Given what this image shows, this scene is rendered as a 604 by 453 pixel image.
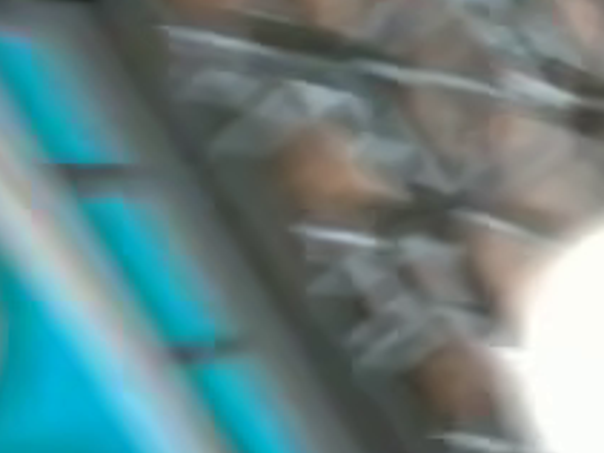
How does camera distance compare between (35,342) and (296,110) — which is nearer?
(296,110)

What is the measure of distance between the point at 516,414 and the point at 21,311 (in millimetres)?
187

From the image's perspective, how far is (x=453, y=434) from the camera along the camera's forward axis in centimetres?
28.9

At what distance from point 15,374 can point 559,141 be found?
0.22 metres

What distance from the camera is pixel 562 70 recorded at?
260 millimetres

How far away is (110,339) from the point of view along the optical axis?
221mm

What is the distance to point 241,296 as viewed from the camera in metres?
0.25

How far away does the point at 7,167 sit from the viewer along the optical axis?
0.23m

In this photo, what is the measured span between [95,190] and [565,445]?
130mm

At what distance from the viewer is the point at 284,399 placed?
24.1cm

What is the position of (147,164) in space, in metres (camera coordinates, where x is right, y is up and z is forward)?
(-0.039, 0.016, 0.260)

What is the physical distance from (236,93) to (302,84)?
0.02 m

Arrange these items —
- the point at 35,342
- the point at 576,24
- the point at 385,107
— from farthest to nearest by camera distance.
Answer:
the point at 35,342 → the point at 385,107 → the point at 576,24

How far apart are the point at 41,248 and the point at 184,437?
0.177 feet

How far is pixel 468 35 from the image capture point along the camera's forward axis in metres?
0.27

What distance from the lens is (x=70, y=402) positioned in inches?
14.07

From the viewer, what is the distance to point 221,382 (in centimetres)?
22.8

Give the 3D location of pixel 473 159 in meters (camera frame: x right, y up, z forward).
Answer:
(0.052, 0.020, 0.276)

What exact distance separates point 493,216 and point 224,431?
0.11 meters

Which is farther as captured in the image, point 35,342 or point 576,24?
point 35,342

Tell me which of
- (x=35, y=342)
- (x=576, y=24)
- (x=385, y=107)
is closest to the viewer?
(x=576, y=24)

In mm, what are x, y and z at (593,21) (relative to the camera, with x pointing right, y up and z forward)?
(82, 58, 253)

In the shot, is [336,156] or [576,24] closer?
[576,24]
